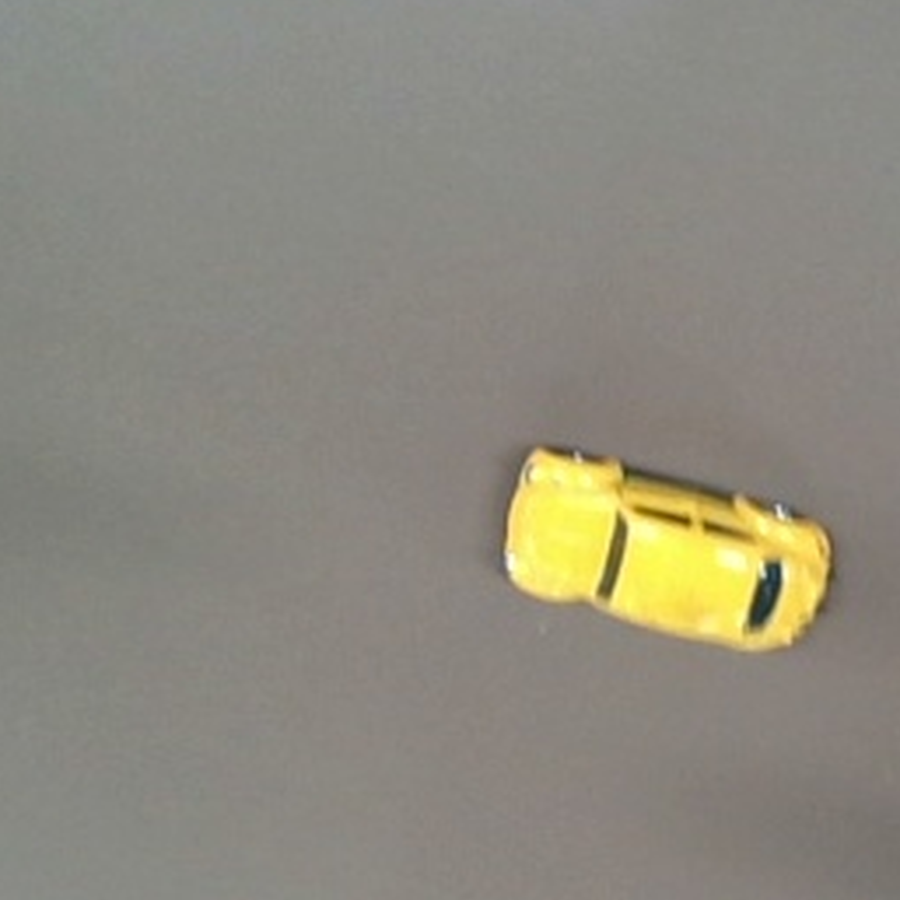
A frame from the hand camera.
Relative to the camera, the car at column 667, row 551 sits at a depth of 42 centimeters.
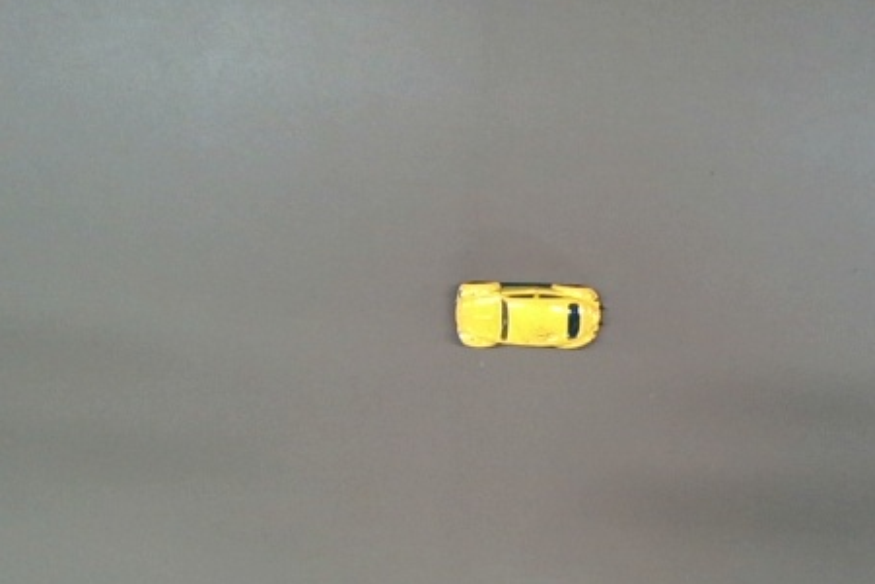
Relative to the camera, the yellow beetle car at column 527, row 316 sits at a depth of 54 centimeters.
